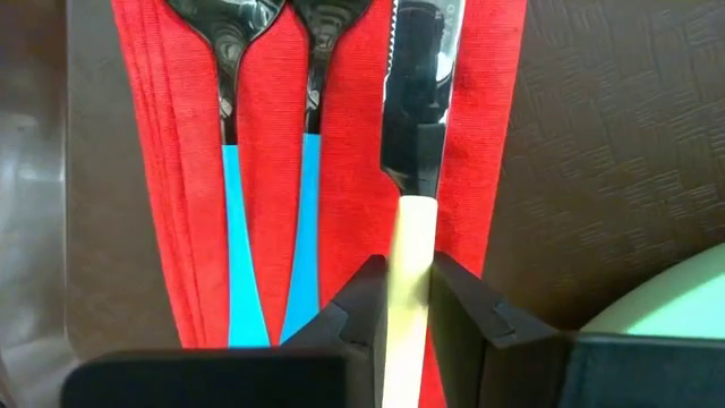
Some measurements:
Input: Point to the folded red napkin, then give the depth in inches. If it isn't there, say "N/A".
Output: x=171, y=170, 4.9 in
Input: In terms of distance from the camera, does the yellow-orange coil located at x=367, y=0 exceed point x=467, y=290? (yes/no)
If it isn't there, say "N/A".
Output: N/A
Input: What distance is the knife located at x=414, y=91 from the camera at? If it isn't there, say "N/A".
Output: approximately 3.9 in
Input: What distance separates point x=323, y=129 from the camera?
Output: approximately 4.5 in
Input: Find the distance between point x=619, y=230 and the camera.
Output: approximately 4.7 in
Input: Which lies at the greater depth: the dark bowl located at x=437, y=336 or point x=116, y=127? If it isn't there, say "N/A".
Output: N/A
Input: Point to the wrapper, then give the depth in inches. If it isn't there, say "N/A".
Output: N/A
